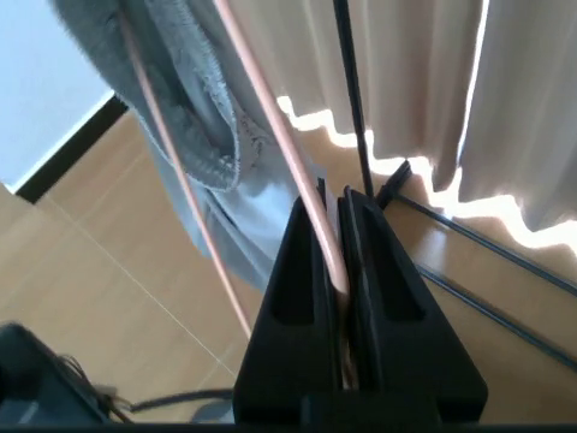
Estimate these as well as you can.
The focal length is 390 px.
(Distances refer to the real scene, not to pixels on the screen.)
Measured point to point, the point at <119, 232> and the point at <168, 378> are 553 mm apart.
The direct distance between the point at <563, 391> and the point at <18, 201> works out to 1972 mm.
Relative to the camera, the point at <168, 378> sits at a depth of 1114 mm.
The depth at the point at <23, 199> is 1616 mm.
